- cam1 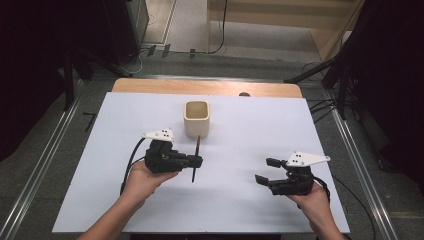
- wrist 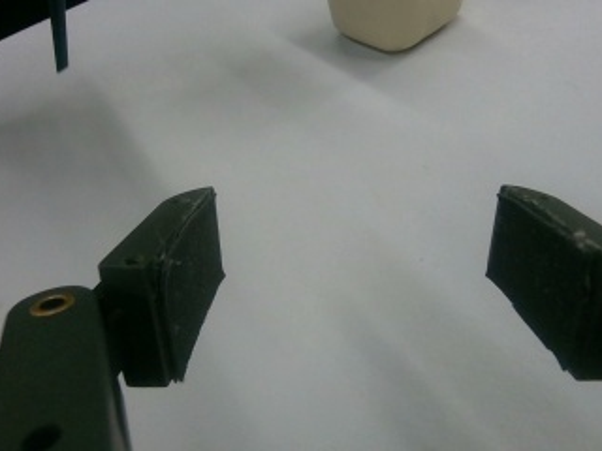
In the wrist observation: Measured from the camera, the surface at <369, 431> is 15 centimeters away.
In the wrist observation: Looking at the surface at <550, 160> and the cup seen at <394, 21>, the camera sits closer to the surface at <550, 160>.
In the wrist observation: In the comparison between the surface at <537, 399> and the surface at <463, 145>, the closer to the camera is the surface at <537, 399>.
